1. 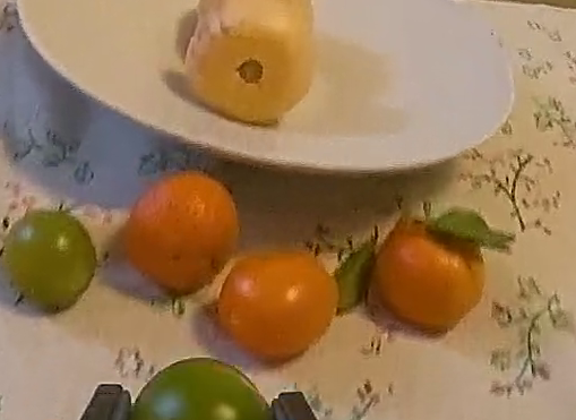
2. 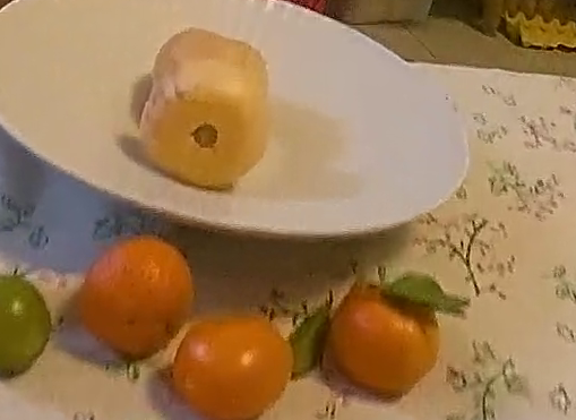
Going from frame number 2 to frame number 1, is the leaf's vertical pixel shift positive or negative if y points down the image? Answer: negative
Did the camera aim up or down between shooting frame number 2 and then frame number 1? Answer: down
